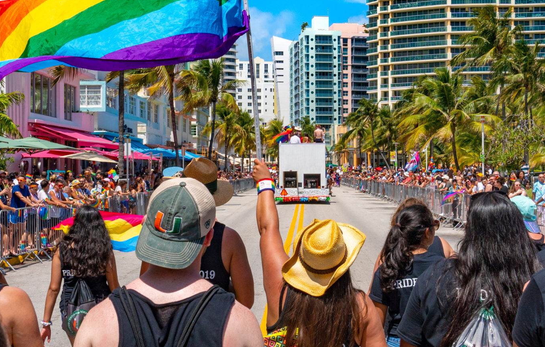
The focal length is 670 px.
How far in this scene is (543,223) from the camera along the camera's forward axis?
50.2ft

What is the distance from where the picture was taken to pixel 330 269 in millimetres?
3191

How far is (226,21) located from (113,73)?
30.1 metres

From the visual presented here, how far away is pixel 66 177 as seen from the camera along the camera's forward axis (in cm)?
2448

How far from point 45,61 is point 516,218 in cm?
534

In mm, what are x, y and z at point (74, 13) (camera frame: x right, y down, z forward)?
(-2150, -1744, 7300)

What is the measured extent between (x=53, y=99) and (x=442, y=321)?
1548 inches

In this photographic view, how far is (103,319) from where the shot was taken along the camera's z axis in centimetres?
241

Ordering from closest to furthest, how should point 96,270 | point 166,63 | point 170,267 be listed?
point 170,267
point 96,270
point 166,63

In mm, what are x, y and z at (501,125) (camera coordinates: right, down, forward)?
(14455, -3014, 41901)

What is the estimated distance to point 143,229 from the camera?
2618mm

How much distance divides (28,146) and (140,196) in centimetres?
419

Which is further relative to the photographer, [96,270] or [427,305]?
[96,270]

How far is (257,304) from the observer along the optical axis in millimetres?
9900

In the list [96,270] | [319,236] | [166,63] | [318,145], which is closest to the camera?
[319,236]

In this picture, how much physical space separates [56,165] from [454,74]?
1230 inches

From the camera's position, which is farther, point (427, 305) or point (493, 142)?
point (493, 142)

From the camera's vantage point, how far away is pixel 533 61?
4275 cm

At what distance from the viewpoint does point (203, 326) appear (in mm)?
2362

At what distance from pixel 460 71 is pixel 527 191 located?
909 inches

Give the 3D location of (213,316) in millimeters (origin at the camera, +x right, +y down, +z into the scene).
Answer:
(-204, 493, 2378)

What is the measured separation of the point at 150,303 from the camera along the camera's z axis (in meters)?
2.43

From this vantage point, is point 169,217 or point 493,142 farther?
point 493,142
